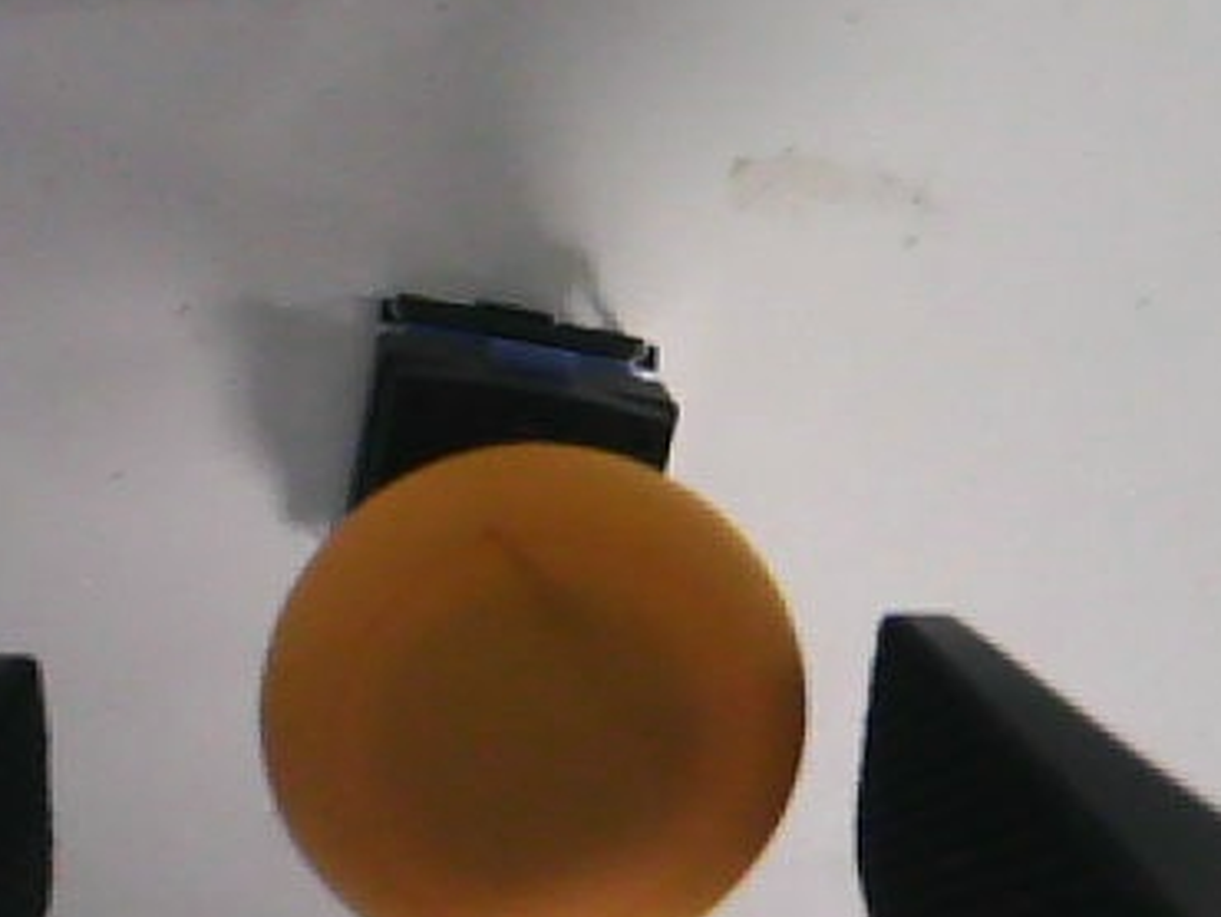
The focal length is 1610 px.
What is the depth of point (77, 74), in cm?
17.6
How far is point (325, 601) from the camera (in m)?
0.11
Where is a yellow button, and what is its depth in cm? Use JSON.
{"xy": [536, 694], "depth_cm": 11.0}
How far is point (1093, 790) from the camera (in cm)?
8.9
